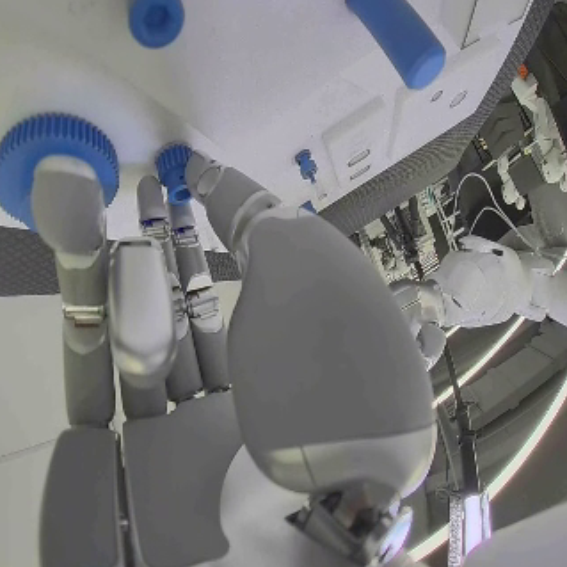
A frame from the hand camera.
1. Depth-wise, how much farther is the spot at <164, 127> than the spot at <77, 111>?
1.4 inches.
2. What distance separates the spot at <151, 7> from the smooth cylinder at <395, 22>?
2.8 inches.
3. Q: distance between the spot at <214, 6> and the spot at <228, 144>?
2.8 inches.
4. how far is the spot at <137, 150> from the spot at <164, 127> in real life
0.7 inches.
5. Estimate how far from the lens the smooth cylinder at <395, 22> is.
2.1 inches.
